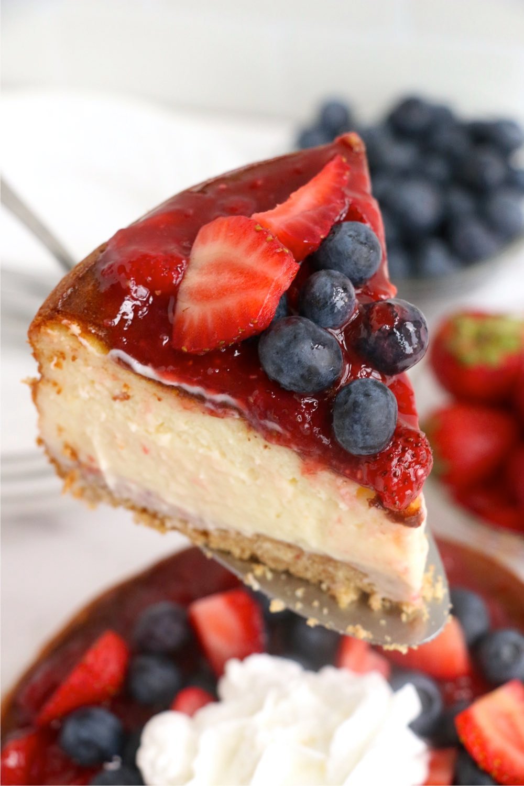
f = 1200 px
depth of the dark blue blueberry at pixel 300,355 0.217 m
depth of the slice of cheesecake at pixel 249,377 0.229 m
depth of the metal cake server at pixel 357,610 0.261 m
depth of the sliced strawberry at pixel 229,284 0.223 m
Estimate the real-world distance between the slice of cheesecake at pixel 249,377 and the dark blue blueberry at pixel 300,355. 0.015 m
Would you mind estimating how wide the slice of cheesecake at pixel 249,377 is? 0.074 m
How wide should I open the fingers to get around the dark blue blueberry at pixel 300,355? 0.016 m
